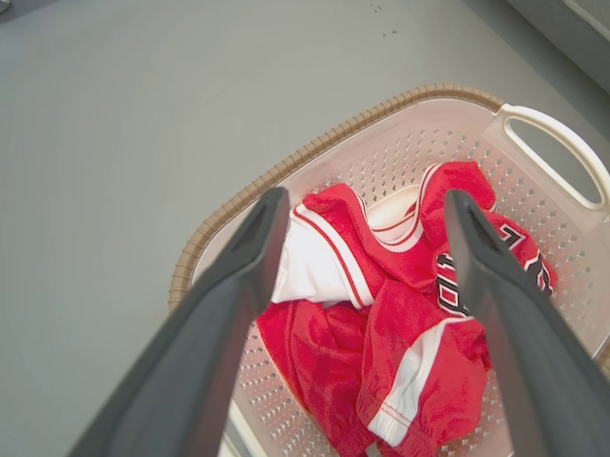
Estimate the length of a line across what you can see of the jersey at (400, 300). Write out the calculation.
Real size ≈ 19.0 cm
Edge pixels: (320, 192), (480, 406)
Apparent size = √((480 - 320)² + (406 - 192)²) = 267 px
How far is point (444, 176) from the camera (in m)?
0.35
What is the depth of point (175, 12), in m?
0.54
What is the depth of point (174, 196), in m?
0.43
